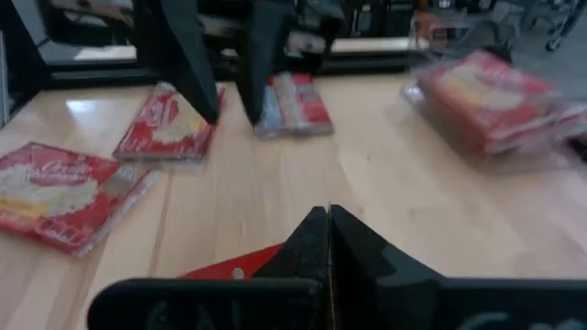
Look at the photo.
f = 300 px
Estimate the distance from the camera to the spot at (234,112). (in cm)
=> Roughly 41.8 cm from the viewpoint.
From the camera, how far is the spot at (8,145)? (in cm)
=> It's 35.0 cm away.
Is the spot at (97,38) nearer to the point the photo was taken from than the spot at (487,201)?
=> Yep
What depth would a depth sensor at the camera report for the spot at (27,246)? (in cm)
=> The depth is 24.8 cm.
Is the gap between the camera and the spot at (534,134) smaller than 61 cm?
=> Yep
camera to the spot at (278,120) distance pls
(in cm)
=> 38.4 cm from the camera.
